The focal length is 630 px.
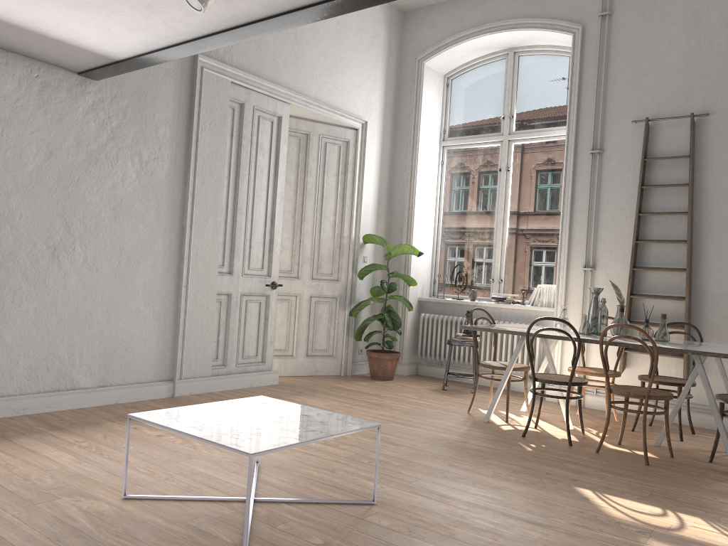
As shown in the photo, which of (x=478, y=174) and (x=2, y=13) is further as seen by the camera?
(x=478, y=174)

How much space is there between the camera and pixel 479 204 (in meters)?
7.56

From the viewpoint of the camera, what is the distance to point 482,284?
749 centimetres

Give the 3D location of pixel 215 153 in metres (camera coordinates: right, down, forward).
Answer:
(-1.32, -1.11, 5.61)

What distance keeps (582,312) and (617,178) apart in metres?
1.34

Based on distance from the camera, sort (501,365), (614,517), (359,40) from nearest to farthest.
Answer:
(614,517)
(501,365)
(359,40)

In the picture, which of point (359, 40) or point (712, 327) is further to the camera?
point (359, 40)

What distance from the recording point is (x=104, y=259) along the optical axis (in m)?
4.83

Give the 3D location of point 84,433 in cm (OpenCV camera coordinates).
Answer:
(-178, 99, 402)

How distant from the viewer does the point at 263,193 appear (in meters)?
6.14

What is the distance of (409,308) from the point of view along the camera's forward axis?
7115 millimetres

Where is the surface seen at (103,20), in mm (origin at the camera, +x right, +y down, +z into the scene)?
(-1474, -1460, 3565)

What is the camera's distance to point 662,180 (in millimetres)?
5854

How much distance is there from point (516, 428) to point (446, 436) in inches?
29.3

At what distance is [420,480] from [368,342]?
406 cm

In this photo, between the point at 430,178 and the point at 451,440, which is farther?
the point at 430,178

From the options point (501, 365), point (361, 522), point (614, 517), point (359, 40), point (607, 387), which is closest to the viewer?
point (361, 522)

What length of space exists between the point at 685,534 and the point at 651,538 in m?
0.21

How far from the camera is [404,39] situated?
7.72m

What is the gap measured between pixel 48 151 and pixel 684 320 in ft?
17.8

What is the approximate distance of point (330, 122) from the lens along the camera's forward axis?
701cm

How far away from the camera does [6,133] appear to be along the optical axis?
13.9ft

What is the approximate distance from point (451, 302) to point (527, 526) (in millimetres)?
4553
